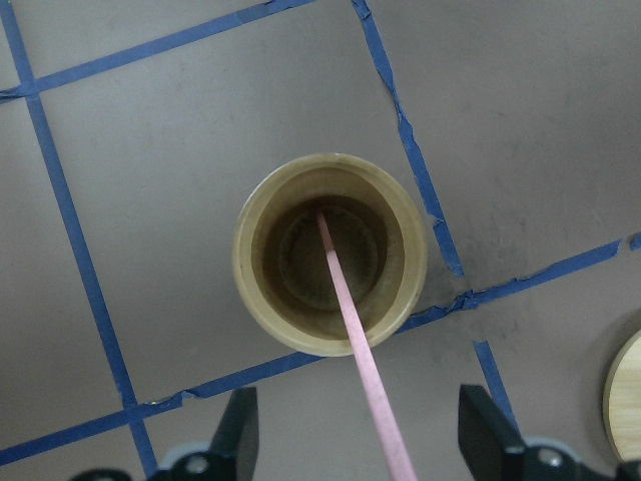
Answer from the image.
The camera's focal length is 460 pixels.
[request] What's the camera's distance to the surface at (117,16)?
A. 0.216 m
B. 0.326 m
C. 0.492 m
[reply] B
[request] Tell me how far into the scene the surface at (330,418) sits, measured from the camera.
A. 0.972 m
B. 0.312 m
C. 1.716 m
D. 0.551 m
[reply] B
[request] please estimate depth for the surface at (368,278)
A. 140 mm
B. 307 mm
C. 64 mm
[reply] B
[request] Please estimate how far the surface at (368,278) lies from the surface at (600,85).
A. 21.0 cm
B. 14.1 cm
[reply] A
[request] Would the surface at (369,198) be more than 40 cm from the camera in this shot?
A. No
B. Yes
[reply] A
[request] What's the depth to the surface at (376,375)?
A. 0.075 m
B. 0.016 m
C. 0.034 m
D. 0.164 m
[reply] D
